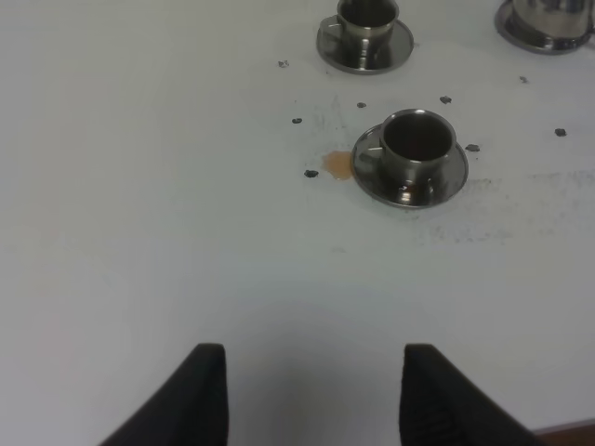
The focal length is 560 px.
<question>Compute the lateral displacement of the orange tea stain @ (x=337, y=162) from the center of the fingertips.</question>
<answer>Right 1.1 in.</answer>
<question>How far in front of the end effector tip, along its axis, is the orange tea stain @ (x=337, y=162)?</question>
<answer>About 13.6 in.</answer>
